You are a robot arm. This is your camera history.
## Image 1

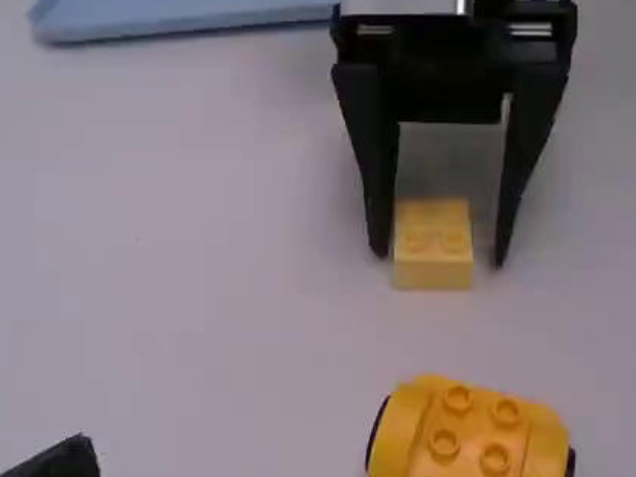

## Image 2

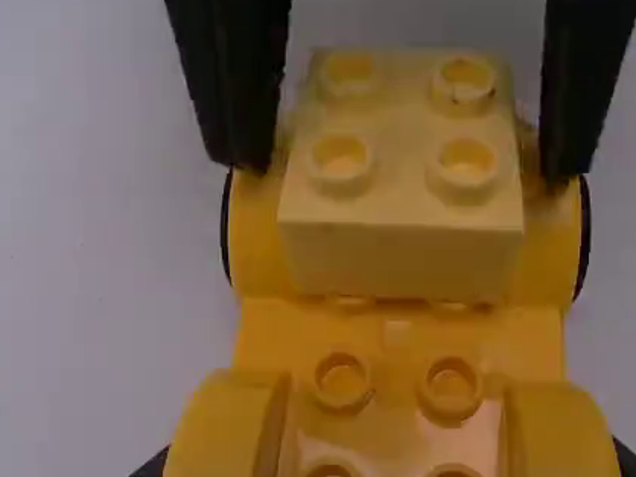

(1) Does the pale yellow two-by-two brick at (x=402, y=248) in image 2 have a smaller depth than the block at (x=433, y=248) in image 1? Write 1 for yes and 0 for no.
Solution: 1
